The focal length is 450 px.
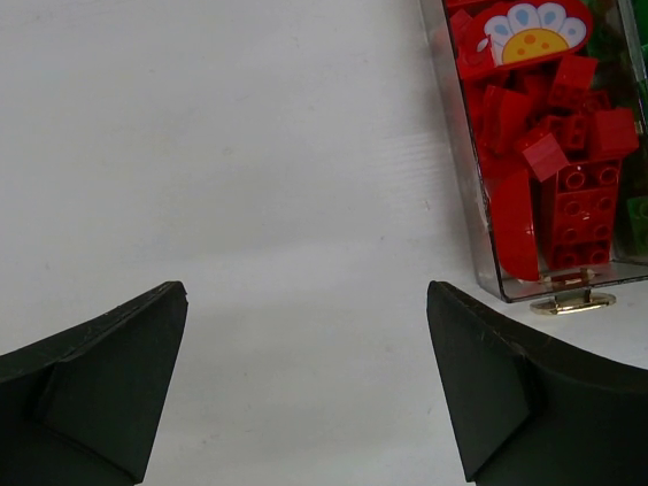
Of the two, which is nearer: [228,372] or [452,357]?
[452,357]

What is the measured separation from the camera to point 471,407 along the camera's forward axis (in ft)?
0.350

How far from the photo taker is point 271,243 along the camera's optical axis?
29.0 centimetres

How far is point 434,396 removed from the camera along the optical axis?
27.7 cm

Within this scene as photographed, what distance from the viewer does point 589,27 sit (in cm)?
22.7

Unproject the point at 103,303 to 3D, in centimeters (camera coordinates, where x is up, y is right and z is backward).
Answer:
(-4.2, -15.2, -30.7)

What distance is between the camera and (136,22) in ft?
0.994

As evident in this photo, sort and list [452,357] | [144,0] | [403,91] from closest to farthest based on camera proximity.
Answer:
[452,357] < [403,91] < [144,0]

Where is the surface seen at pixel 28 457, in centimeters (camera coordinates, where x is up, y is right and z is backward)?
(-3.5, -4.8, -7.1)

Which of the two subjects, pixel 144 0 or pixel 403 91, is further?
pixel 144 0

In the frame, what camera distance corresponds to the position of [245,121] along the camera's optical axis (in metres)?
0.292

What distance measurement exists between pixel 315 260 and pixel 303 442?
0.387 feet

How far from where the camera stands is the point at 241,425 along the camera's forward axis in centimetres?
29.4

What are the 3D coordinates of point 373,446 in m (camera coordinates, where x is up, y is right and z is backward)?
(-0.128, 0.031, -0.282)

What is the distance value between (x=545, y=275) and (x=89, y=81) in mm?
320

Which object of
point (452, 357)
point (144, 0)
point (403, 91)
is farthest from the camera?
point (144, 0)

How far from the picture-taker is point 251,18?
0.957 ft

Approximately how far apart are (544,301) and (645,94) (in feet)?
0.384

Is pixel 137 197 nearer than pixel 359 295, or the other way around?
pixel 359 295

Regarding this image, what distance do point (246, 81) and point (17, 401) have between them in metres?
0.259

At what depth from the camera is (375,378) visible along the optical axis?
0.282 metres

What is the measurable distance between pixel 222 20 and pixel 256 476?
301 millimetres

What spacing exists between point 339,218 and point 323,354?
0.284 feet
